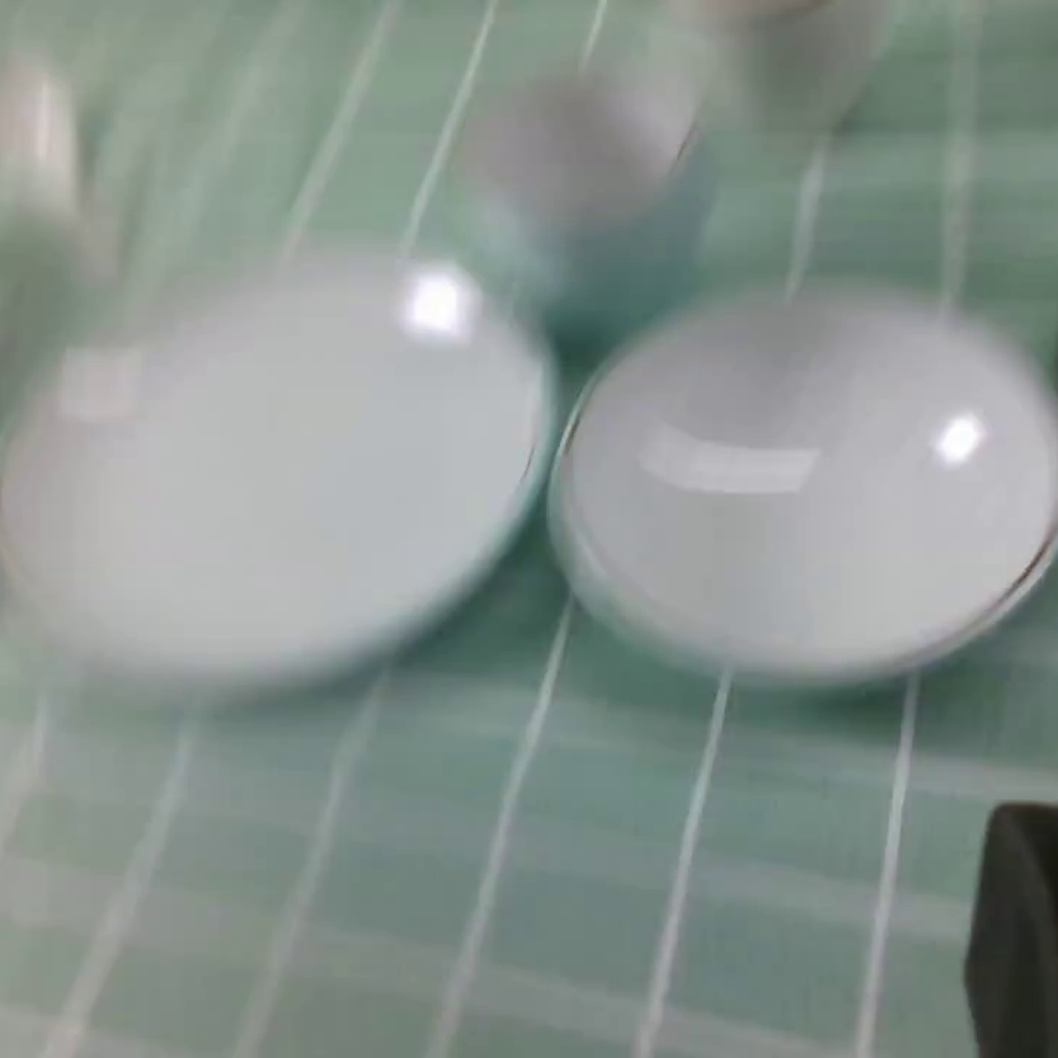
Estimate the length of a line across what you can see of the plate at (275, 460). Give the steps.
Physical size ≈ 18.4 cm
Edges: (4, 594), (551, 369)
Apparent size = √((551 − 4)² + (594 − 369)²) = 591 px
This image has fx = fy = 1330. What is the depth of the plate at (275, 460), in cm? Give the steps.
Distance from the camera = focal length × physical size ÷ apparent size = 1330 × 18.4 ÷ 591 = 41.4 cm
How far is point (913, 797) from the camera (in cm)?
33.4
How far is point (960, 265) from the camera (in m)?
0.437
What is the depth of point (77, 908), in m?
0.362
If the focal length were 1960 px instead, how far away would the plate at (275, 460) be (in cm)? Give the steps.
Distance from the camera = focal length × physical size ÷ apparent size = 1960 × 18.4 ÷ 591 = 61.0 cm
